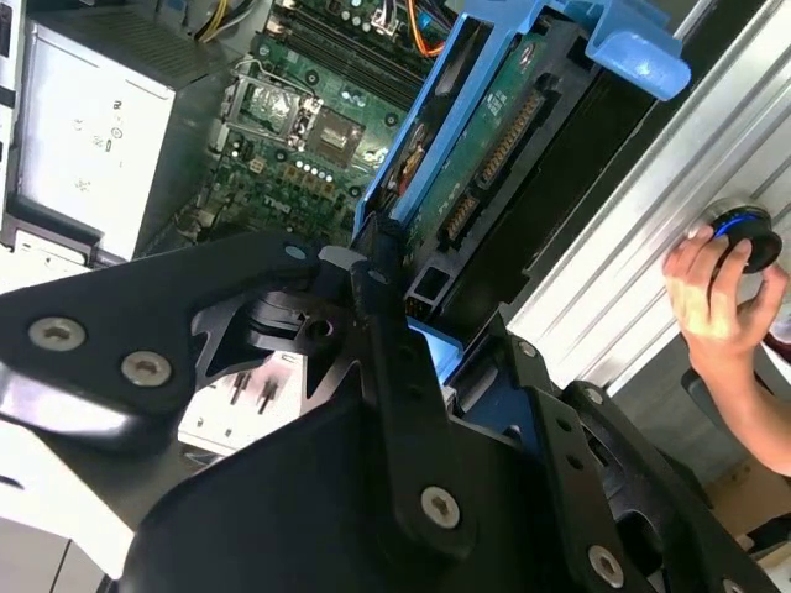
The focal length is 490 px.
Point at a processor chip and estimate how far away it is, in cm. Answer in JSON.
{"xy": [336, 136], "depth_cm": 43.3}
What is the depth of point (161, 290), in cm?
8.1
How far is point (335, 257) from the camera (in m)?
0.122
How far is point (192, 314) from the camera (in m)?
0.080
